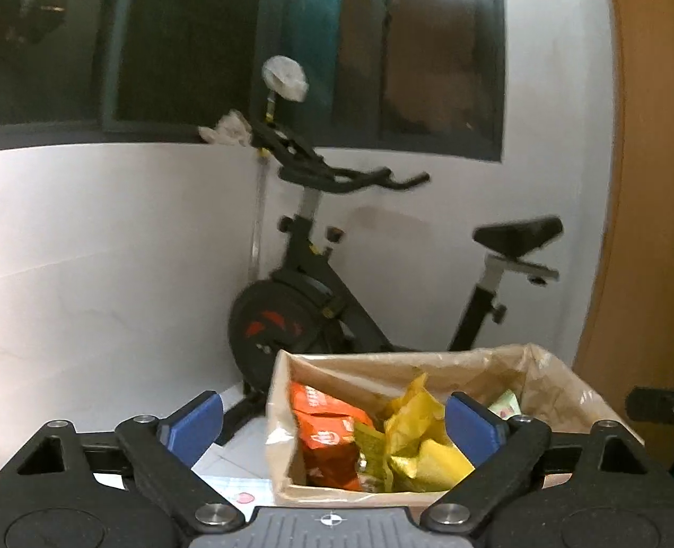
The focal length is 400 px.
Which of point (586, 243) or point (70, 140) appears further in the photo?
point (586, 243)

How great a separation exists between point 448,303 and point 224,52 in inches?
52.35

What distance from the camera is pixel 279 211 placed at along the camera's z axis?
1.528 meters

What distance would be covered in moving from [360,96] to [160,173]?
844 mm

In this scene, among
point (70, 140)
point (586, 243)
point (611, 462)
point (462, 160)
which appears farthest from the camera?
point (462, 160)

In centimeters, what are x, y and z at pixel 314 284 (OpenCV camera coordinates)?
(-6.8, 3.0, 119.5)

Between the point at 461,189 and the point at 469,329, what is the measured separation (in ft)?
1.541

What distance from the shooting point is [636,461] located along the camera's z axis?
0.206 feet

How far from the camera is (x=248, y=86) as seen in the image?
61.38 inches

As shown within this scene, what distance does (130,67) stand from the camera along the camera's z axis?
1041 mm

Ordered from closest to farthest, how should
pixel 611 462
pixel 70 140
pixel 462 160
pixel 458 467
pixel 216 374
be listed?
1. pixel 611 462
2. pixel 458 467
3. pixel 70 140
4. pixel 462 160
5. pixel 216 374

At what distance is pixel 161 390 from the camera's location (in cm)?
117.8

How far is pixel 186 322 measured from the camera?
4.136ft

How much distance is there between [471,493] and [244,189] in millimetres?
1493

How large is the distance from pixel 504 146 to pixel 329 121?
73.9 centimetres

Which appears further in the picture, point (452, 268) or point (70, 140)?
point (452, 268)

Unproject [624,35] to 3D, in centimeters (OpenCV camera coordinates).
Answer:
(51.7, -44.8, 46.6)

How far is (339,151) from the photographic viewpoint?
4.610 ft

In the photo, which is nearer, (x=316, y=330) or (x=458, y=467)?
(x=458, y=467)

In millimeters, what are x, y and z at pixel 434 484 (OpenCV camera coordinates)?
(76, 164, 269)

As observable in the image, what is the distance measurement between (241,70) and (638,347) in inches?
66.37

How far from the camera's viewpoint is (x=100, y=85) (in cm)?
95.4

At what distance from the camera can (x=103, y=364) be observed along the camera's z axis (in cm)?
95.9
